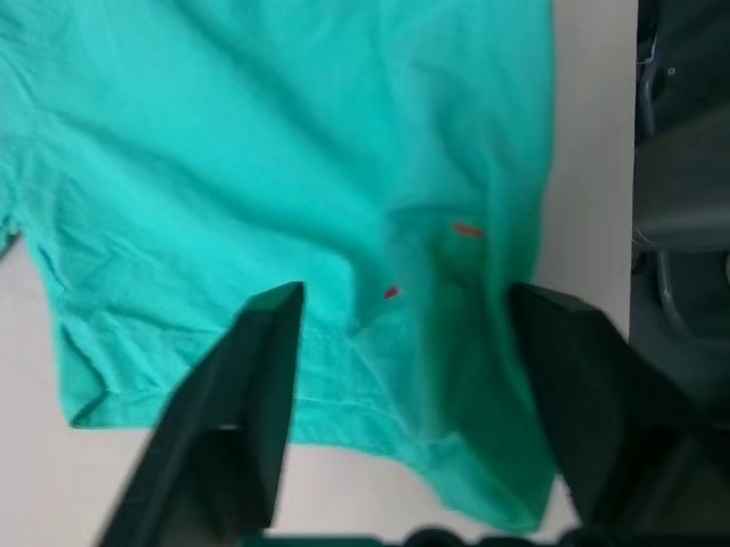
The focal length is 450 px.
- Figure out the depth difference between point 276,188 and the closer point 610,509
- Looks like 8.7 cm.
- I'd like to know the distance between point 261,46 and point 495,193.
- approx 9.9 cm
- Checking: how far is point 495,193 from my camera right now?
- 11.5 cm from the camera.
